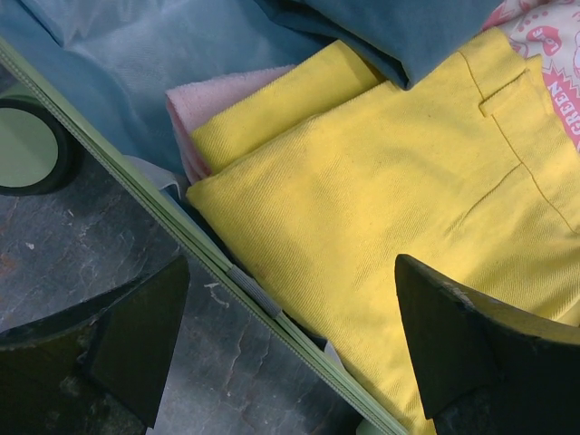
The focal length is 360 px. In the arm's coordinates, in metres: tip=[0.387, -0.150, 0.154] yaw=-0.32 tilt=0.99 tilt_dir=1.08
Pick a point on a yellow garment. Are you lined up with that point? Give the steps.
Yellow garment: at (381, 255)
Going straight down, the gripper lands at: (270, 259)
Error right in the image ≈ 0.074 m
Error up in the image ≈ 0.001 m
Image right, in the arm's axes = (cos(yaw), sin(yaw)) = (cos(-0.32), sin(-0.32)) = (0.949, -0.315)
Image up, in the arm's axes = (-sin(yaw), cos(yaw)) = (0.315, 0.949)
Move = error right × image right + error up × image up = 0.074 × (0.949, -0.315) + 0.001 × (0.315, 0.949) = (0.071, -0.022) m
Target = tip + move = (0.387, -0.150) + (0.071, -0.022) = (0.458, -0.172) m
Length of the move = √(0.071² + (-0.022)²) = 0.074 m
Lined up (within 0.02 m)? 0.074 ≥ 0.02, so no
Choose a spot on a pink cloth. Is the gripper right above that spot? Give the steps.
Pink cloth: at (195, 112)
Going straight down, the gripper lands at: (270, 259)
Error right in the image ≈ -0.042 m
Error up in the image ≈ 0.088 m
Image right, in the arm's axes = (cos(yaw), sin(yaw)) = (cos(-0.32), sin(-0.32)) = (0.949, -0.315)
Image up, in the arm's axes = (-sin(yaw), cos(yaw)) = (0.315, 0.949)
Move = error right × image right + error up × image up = -0.042 × (0.949, -0.315) + 0.088 × (0.315, 0.949) = (-0.012, 0.097) m
Target = tip + move = (0.387, -0.150) + (-0.012, 0.097) = (0.375, -0.053) m
Length of the move = √((-0.012)² + 0.097²) = 0.098 m
Lined up (within 0.02 m)? 0.098 ≥ 0.02, so no
